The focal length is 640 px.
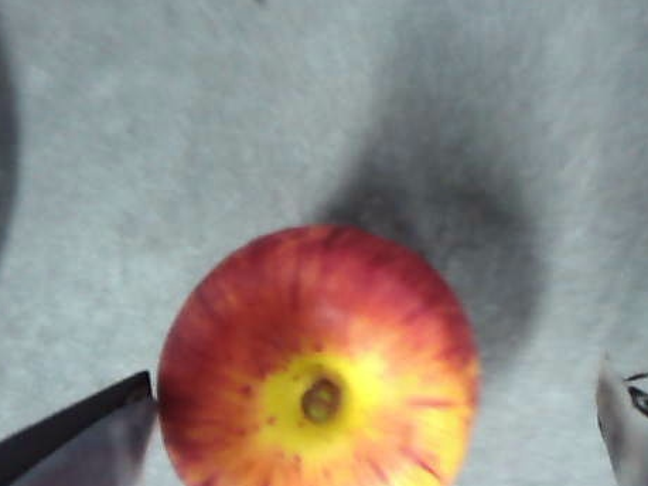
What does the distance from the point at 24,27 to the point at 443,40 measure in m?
0.132

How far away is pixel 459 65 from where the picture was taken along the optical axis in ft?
0.591

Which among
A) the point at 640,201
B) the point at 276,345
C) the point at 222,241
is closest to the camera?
the point at 276,345

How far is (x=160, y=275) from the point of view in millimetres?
203

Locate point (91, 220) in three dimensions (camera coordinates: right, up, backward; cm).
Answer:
(-7.2, 0.7, -20.8)

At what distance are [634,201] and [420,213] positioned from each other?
2.30 inches

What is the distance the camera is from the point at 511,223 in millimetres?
176

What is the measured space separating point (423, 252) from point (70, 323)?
0.114 m

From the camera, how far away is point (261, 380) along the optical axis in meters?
0.127

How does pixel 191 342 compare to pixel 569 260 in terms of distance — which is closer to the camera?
pixel 191 342

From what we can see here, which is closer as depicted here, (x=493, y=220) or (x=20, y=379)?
(x=493, y=220)

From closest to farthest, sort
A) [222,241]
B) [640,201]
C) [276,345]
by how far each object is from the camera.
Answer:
[276,345] → [640,201] → [222,241]

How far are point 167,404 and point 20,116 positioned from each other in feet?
0.416

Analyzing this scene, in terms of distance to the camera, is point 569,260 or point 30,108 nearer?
point 569,260

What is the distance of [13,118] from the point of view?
0.215 meters

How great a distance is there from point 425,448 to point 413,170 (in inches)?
3.40

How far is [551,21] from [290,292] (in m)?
0.110

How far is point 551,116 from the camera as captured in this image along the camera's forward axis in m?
0.174

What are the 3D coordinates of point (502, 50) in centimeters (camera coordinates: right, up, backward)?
(5.0, 5.4, -17.7)

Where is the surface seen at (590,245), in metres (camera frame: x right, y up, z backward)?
(0.073, -0.001, -0.170)

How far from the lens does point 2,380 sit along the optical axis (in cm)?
21.6

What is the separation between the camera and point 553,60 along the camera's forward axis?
17.4 cm

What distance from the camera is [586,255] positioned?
6.72 inches
